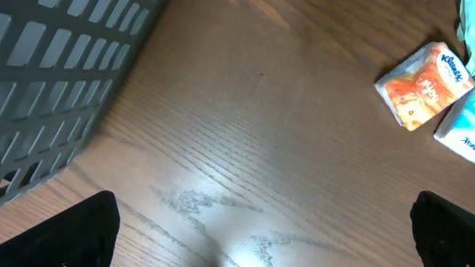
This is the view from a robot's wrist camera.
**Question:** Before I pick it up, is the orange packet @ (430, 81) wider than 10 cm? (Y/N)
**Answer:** N

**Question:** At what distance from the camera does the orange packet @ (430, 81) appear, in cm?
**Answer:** about 27.1 cm

